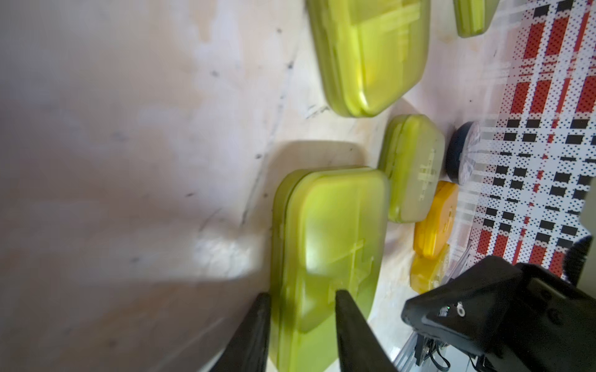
Quick sanity check: the central lime pillbox seen at [329, 226] more than 0.07 m out from the camera?
=> Yes.
Find which of the spot at [464, 20] and the spot at [56, 278] lies farther from the camera.
=> spot at [464, 20]
Which object lies further away from the lens, the spot at [156, 142] or the spot at [451, 136]?
=> spot at [451, 136]
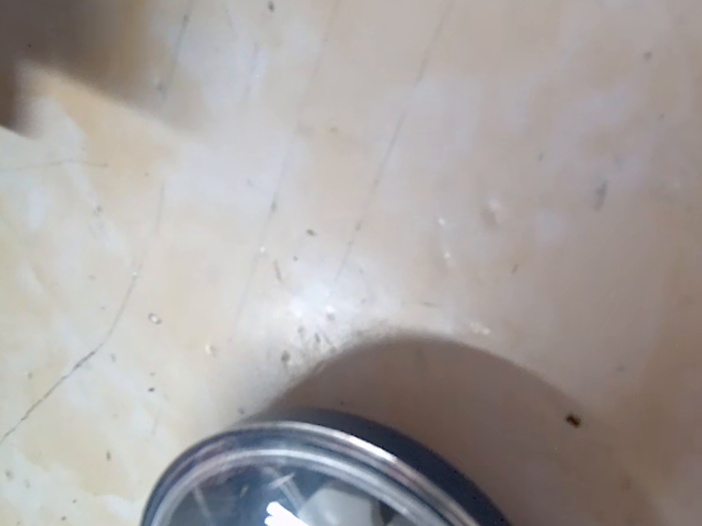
Quick sanity check: the spot at [633, 295] more than 0.2 m out from the camera?
=> No.
Find which of the spot at [423, 501] and the spot at [155, 120] lies farther from the camera.
=> spot at [155, 120]
Which object lies further away from the lens, the spot at [297, 282] or the spot at [563, 10]?
=> spot at [297, 282]
